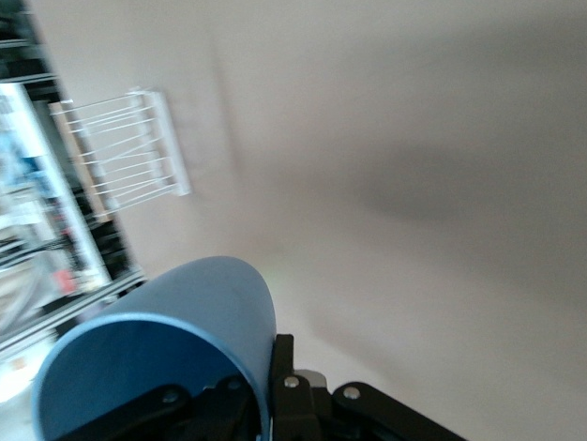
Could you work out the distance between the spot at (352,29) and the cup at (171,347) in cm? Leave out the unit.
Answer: 34.1
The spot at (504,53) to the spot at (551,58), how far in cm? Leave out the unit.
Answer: 3.3
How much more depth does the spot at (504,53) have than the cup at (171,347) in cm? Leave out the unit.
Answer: 9.4
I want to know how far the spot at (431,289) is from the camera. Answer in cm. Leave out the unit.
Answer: 42.8
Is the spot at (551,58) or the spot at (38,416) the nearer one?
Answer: spot at (38,416)
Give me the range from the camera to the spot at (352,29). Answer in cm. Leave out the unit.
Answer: 36.8
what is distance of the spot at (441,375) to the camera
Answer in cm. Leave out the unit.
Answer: 47.0
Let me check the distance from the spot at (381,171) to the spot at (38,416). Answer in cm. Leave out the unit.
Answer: 36.9
